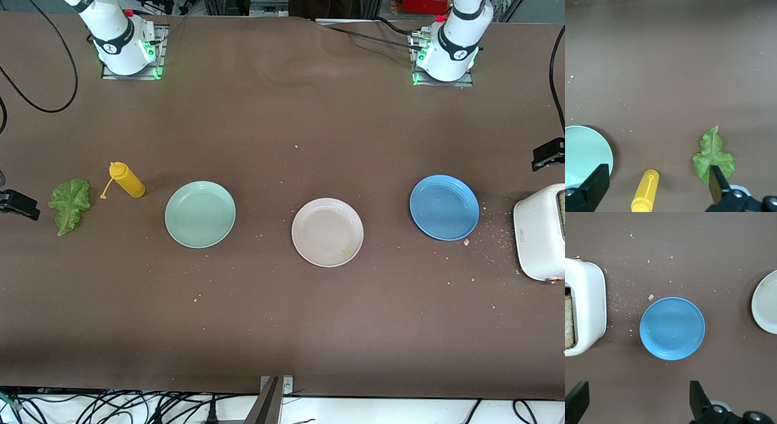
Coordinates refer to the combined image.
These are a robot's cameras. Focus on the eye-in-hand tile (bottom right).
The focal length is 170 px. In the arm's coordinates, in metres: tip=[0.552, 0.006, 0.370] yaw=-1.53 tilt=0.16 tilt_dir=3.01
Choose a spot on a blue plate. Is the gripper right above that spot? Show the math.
Blue plate: at (672, 327)
Where the gripper would land: (650, 311)
Offset right in the picture ≈ 0.069 m
Offset up in the picture ≈ -0.055 m
Picture right, in the arm's axes = (cos(yaw), sin(yaw)) = (cos(-1.53), sin(-1.53)) = (0.041, -0.999)
Picture up, in the arm's axes = (-sin(yaw), cos(yaw)) = (0.999, 0.041)
Move = offset right × picture right + offset up × picture up = 0.069 × (0.041, -0.999) + (-0.055) × (0.999, 0.041) = (-0.052, -0.071) m
New position = tip + move = (0.552, 0.006) + (-0.052, -0.071) = (0.500, -0.065) m
Distance to move = √((-0.052)² + (-0.071)²) = 0.088 m
Lined up (within 0.02 m)? 0.088 ≥ 0.02, so no
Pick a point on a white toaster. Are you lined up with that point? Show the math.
White toaster: at (589, 301)
Where the gripper would land: (650, 311)
Offset right in the picture ≈ -0.133 m
Offset up in the picture ≈ 0.051 m
Picture right, in the arm's axes = (cos(yaw), sin(yaw)) = (cos(-1.53), sin(-1.53)) = (0.041, -0.999)
Picture up, in the arm's axes = (-sin(yaw), cos(yaw)) = (0.999, 0.041)
Move = offset right × picture right + offset up × picture up = -0.133 × (0.041, -0.999) + 0.051 × (0.999, 0.041) = (0.045, 0.135) m
New position = tip + move = (0.552, 0.006) + (0.045, 0.135) = (0.597, 0.141) m
Distance to move = √(0.045² + 0.135²) = 0.142 m
Lined up (within 0.02 m)? 0.142 ≥ 0.02, so no
